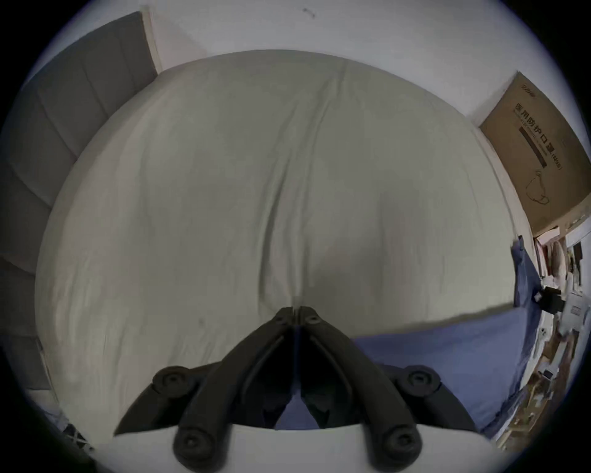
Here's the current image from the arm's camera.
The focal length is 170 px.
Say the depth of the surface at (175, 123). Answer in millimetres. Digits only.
186
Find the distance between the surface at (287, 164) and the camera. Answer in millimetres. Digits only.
159
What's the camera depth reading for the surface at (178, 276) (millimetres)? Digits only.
115
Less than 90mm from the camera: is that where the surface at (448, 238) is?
no
